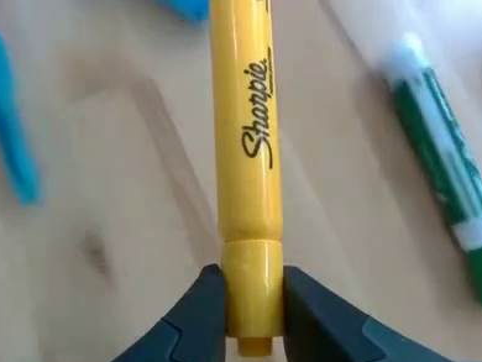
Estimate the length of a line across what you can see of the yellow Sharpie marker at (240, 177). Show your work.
Actual size ≈ 1.7 cm
Edges: (217, 179), (281, 176)
Size in pixels = √((281 − 217)² + (179 − 176)²) = 64 px
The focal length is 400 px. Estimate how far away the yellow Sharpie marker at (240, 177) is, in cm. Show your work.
Depth = focal length × actual size ÷ size in pixels = 400 × 1.7 ÷ 64 = 10.6 cm
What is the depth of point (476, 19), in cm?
19.7
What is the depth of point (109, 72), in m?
0.180
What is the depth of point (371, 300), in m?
0.158
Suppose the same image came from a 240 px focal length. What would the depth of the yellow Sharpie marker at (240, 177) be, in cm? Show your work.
Depth = focal length × actual size ÷ size in pixels = 240 × 1.7 ÷ 64 = 6.4 cm
